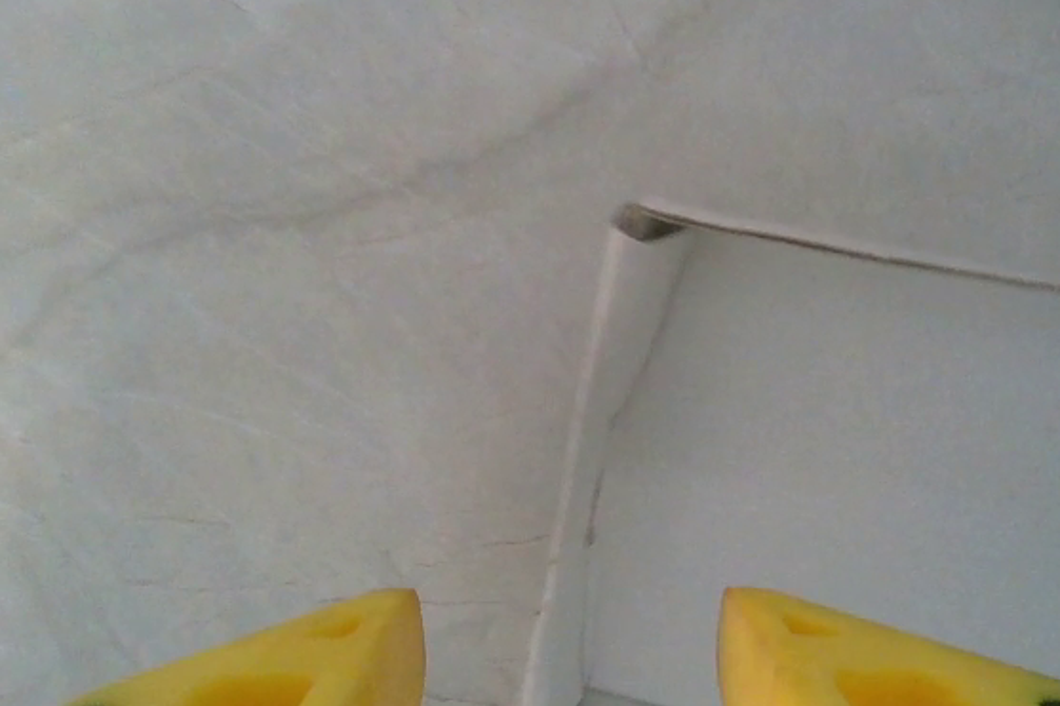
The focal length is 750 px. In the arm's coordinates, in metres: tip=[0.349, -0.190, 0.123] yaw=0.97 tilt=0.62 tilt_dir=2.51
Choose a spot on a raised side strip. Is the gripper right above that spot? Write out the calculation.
Raised side strip: at (604, 440)
Spot straight below the gripper: (556, 545)
Offset right in the image ≈ 0.013 m
Offset up in the image ≈ 0.028 m
Image right, in the arm's axes = (cos(yaw), sin(yaw)) = (cos(0.97), sin(0.97)) = (0.565, 0.825)
Image up, in the arm's axes = (-sin(yaw), cos(yaw)) = (-0.825, 0.565)
Move = offset right * image right + offset up * image up = 0.013 * (0.565, 0.825) + 0.028 * (-0.825, 0.565) = (-0.016, 0.027) m
Target = tip + move = (0.349, -0.190) + (-0.016, 0.027) = (0.333, -0.163) m
Length of the move = sqrt((-0.016)^2 + 0.027^2) = 0.031 m
Lined up (within 0.02 m)? 0.031 >= 0.02, so no
